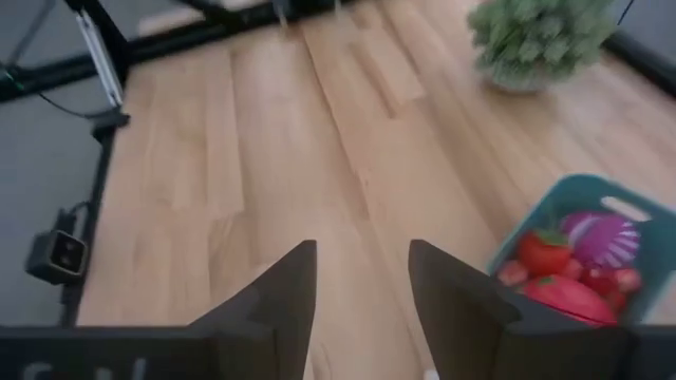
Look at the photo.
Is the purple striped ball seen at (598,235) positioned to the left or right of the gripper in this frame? right
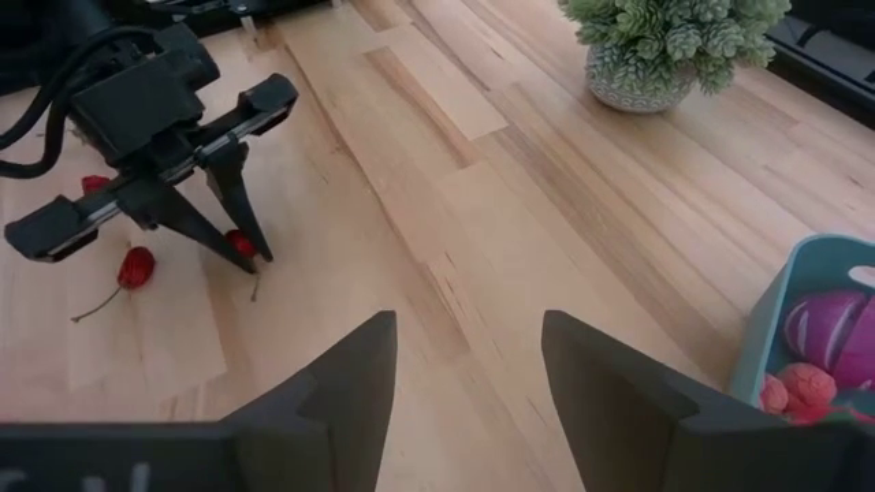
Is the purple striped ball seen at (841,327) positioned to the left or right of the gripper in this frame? right
